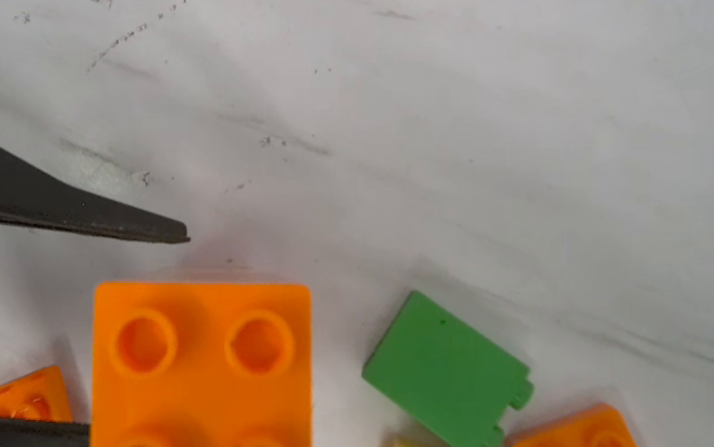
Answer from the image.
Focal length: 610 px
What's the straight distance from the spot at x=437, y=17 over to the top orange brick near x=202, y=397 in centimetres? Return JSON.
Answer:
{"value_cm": 17.6}
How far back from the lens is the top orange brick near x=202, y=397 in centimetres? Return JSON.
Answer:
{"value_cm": 8.0}
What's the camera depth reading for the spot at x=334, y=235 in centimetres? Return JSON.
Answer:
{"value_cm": 21.8}
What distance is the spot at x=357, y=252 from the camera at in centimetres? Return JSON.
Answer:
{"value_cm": 21.8}
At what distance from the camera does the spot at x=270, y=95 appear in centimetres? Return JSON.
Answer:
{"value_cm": 22.3}
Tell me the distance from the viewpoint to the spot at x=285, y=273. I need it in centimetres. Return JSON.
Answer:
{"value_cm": 21.7}
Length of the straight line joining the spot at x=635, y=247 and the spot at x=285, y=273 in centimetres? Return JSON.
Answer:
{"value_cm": 10.9}
